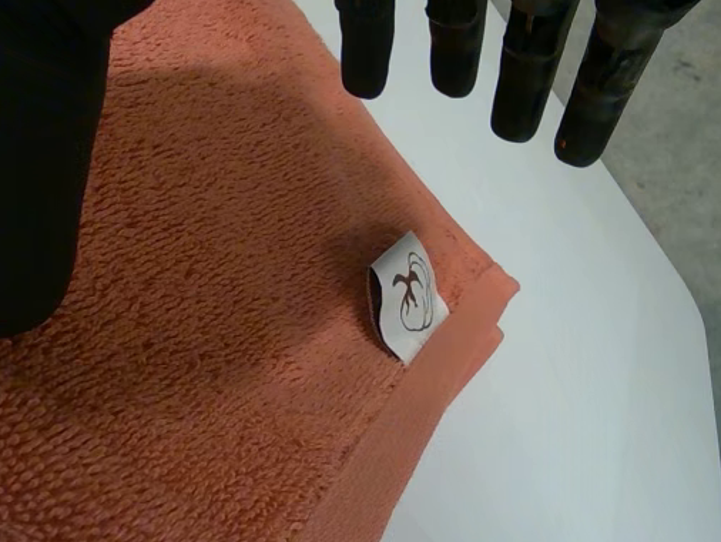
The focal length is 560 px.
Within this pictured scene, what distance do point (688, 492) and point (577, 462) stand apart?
147mm

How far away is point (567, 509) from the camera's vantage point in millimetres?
227

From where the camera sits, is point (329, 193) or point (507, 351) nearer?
point (329, 193)

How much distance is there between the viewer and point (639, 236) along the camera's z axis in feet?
1.850

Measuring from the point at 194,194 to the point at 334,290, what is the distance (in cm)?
5.0

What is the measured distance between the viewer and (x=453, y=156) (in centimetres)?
30.8

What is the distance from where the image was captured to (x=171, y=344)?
0.120 m

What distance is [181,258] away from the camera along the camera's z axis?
0.439 feet

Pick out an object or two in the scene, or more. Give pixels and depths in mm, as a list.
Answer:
- white label (406,304): 184 mm
- cloth (180,381): 117 mm

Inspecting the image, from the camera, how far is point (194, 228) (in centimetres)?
14.2

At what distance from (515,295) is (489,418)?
83 millimetres

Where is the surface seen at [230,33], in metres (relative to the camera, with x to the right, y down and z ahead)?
(-0.045, -0.082, 0.194)

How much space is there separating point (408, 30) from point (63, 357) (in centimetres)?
31.0

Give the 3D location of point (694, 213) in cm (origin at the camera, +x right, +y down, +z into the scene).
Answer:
(35.3, -6.1, 60.2)

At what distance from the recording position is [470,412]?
207 mm

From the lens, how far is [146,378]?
0.112 m

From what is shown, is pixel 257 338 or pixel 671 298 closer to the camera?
pixel 257 338

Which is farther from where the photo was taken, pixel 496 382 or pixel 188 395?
pixel 496 382
